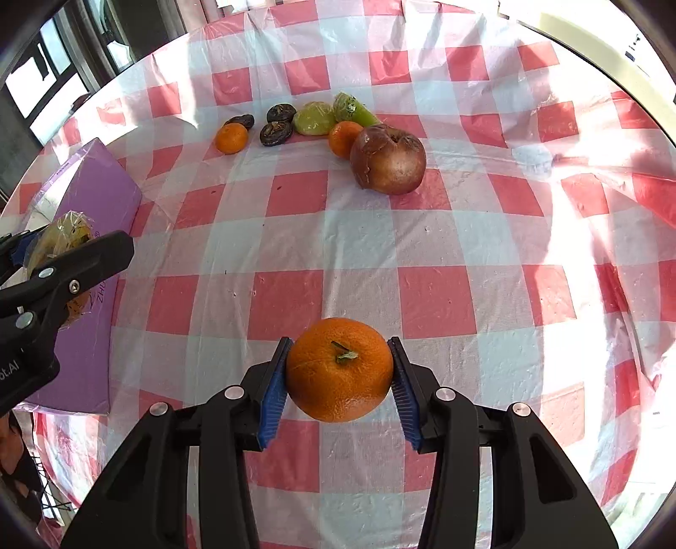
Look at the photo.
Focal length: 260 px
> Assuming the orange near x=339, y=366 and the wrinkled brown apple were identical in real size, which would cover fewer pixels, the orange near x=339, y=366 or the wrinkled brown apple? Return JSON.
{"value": "the wrinkled brown apple"}
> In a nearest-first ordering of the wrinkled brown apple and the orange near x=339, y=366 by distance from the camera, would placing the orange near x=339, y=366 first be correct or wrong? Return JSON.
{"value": "correct"}
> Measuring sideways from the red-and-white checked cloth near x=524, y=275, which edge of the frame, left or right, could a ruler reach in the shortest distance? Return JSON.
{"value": "right"}
